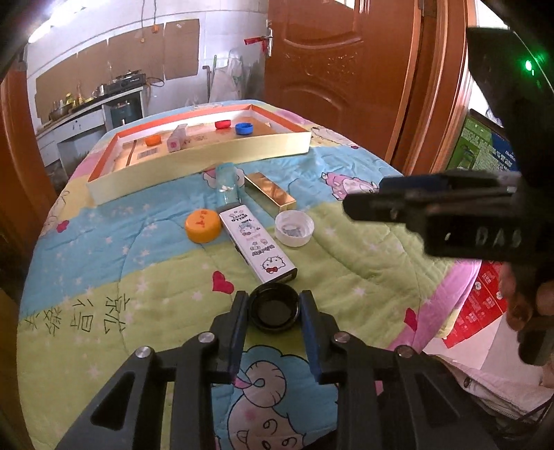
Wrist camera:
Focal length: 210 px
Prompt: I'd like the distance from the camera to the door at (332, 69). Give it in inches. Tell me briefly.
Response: I'd estimate 22.1 inches.

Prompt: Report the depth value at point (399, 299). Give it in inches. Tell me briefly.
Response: That's 5.3 inches.

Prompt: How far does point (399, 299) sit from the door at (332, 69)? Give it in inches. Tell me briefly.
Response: Estimated: 31.5 inches.

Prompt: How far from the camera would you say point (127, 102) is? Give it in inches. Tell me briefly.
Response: Estimated at 43.3 inches.

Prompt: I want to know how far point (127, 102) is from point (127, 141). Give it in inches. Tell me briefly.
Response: I get 58.2 inches.

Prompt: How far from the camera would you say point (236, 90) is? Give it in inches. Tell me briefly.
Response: Looks like 48.2 inches.

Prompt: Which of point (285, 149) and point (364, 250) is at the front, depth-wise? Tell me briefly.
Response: Point (364, 250) is nearer.

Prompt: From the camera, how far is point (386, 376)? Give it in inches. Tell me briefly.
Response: Roughly 2.4 inches from the viewpoint.

